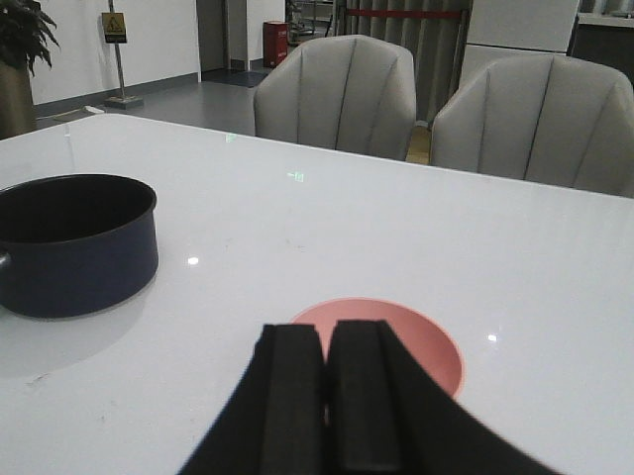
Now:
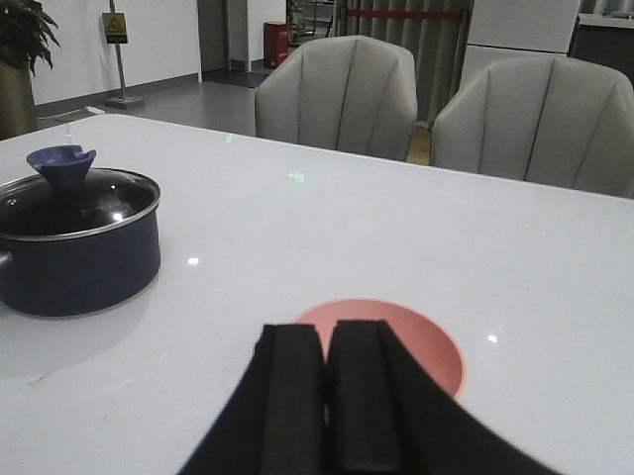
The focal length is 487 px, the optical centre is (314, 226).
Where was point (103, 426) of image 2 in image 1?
[102, 426]
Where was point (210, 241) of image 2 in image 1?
[209, 241]
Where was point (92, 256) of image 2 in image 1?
[91, 257]
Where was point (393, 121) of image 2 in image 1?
[393, 120]
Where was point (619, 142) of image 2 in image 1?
[619, 140]
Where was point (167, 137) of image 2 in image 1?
[166, 136]
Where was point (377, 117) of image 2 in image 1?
[377, 116]
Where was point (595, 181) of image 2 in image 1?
[595, 180]
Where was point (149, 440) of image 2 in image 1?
[147, 441]
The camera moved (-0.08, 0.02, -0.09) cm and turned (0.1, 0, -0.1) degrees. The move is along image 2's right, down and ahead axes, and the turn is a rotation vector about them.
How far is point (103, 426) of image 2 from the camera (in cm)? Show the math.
Same point in image 1: (102, 426)
Lens distortion: small
With the camera's turn undone = (102, 426) rotated by (-0.1, 0, 0.1) degrees = (101, 427)
Disparity in x = 101 - 103 = -2 px, too small to triangulate
Estimated depth ≈ 36.0 cm
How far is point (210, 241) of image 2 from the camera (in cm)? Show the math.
Same point in image 1: (209, 241)
Lens distortion: small
With the camera's turn undone = (209, 241) rotated by (-0.1, 0, 0.1) degrees = (209, 242)
Disparity in x = 209 - 210 = -1 px, too small to triangulate
Estimated depth ≈ 61.7 cm
